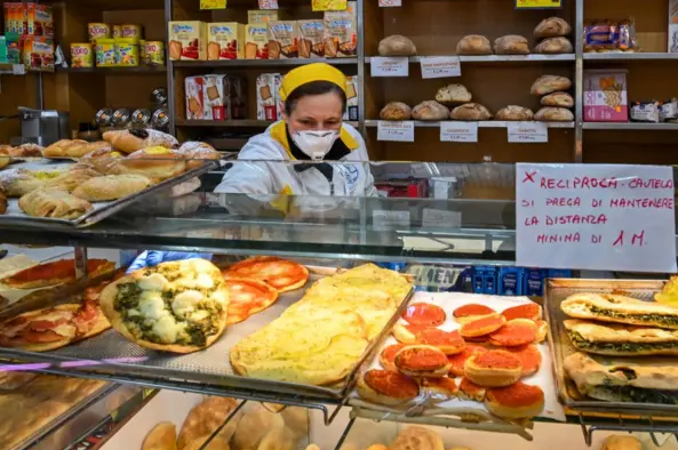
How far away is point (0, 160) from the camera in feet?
4.97

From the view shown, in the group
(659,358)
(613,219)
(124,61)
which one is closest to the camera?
(613,219)

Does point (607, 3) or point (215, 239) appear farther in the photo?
point (607, 3)

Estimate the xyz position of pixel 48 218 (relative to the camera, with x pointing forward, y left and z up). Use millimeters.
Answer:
(1111, 456, 10)

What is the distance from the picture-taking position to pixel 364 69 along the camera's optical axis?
3853 mm

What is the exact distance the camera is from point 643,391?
1.05 metres

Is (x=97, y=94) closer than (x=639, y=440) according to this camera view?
No

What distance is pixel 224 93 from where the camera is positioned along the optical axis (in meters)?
4.14

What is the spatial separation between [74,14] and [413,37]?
222 cm

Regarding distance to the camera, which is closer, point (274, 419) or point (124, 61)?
point (274, 419)

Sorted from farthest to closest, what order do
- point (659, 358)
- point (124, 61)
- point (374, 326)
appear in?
point (124, 61)
point (374, 326)
point (659, 358)

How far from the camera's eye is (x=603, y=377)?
1.06 metres

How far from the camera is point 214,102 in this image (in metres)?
4.14

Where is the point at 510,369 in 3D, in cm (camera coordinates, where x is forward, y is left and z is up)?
(114, -28, -23)

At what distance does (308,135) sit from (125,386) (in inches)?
53.7

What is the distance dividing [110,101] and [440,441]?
4.14 m

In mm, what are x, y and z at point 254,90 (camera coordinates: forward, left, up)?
(4477, 537, 853)

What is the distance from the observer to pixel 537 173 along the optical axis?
3.27 ft

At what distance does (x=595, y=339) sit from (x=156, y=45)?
357 cm

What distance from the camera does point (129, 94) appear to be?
4795 mm

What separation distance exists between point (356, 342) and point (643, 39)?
331 centimetres

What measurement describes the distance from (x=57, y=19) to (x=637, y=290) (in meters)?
4.18

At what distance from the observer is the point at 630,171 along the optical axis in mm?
982
